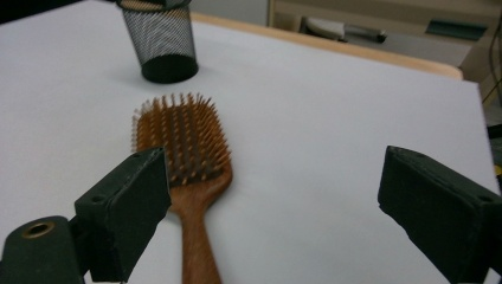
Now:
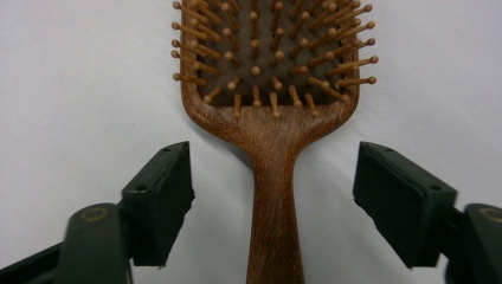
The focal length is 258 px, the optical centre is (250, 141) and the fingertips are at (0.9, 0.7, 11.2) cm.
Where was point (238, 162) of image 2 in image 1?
[171, 224]
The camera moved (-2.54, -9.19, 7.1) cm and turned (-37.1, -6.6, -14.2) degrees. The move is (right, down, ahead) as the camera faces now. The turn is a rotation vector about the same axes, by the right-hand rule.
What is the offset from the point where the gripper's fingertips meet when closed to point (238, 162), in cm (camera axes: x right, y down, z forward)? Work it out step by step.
Same point in image 1: (171, 224)
Lens distortion: small
Without the rotation = (171, 224) rotated by (37.1, 6.6, 14.2) degrees = (205, 34)
Disparity in y = 34 - 162 = -128 px
Pixels from centre = 34 - 141 = -107 px
Depth = (focal length * move down - pixels from centre * move ahead) / disparity = (258 * (-9.19) - (-107) * 7.1) / (-128) = (-2371.02 - (-759.7)) / (-128) = -1611.32 / (-128) = 12.6 cm
Right of the camera = (x - centre x) * depth / focal length = (238 - 250) * 12.6 / 258 = -0.6 cm
Down from the camera = (y - centre y) * depth / focal length = (162 - 141) * 12.6 / 258 = 1.0 cm
Offset = (right, down, depth) - fingertips = (-0.6, 1.0, 12.6) - (0.9, 0.7, 11.2) = (-1.5, 0.3, 1.4) cm
If I closed now, would that point be between the fingertips? maybe
